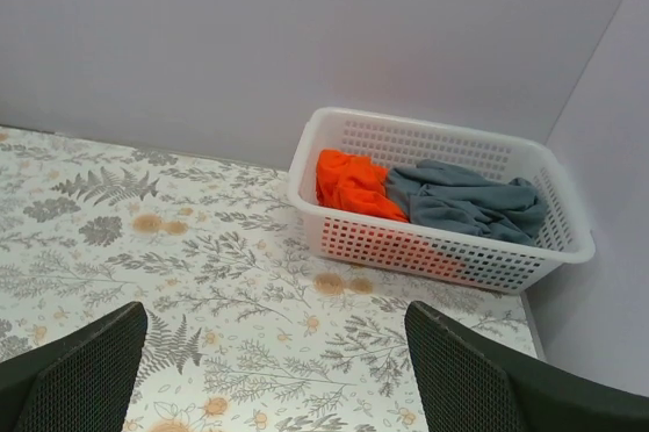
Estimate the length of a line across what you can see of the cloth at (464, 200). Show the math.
Real span: about 20.6 cm
Endpoints: (384, 184), (545, 216)
Span in pixels = sqrt((545 - 384)^2 + (216 - 184)^2) = 164 px
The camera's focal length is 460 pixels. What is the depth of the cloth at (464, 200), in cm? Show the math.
Distance from the camera = focal length * real span / span in pixels = 460 * 20.6 / 164 = 57.8 cm
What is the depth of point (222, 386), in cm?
45.7
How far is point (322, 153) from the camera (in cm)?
65.9
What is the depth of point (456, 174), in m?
0.629
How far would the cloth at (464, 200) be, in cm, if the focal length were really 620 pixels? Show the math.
Distance from the camera = focal length * real span / span in pixels = 620 * 20.6 / 164 = 77.9 cm
